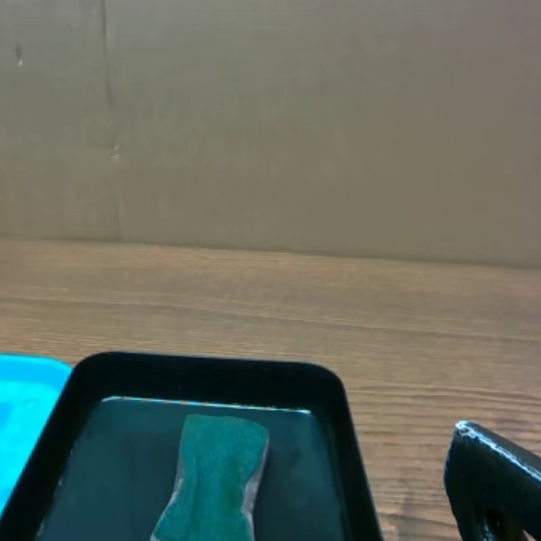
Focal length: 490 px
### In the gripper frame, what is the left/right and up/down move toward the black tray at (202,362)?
left by 0.008 meters, then down by 0.136 meters

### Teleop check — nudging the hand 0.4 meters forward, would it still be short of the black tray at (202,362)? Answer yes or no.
no

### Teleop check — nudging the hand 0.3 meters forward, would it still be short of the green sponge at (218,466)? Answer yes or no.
no

